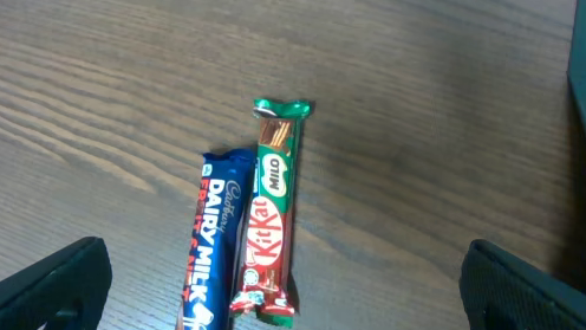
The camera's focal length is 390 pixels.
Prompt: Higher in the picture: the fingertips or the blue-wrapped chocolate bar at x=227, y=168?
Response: The blue-wrapped chocolate bar at x=227, y=168

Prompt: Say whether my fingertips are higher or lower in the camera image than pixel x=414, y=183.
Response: Lower

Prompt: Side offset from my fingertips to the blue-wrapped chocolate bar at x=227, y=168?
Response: Left by 0.035 m

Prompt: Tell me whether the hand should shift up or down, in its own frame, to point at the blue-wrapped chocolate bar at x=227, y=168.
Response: Down

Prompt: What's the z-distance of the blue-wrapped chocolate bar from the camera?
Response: About 0.251 m

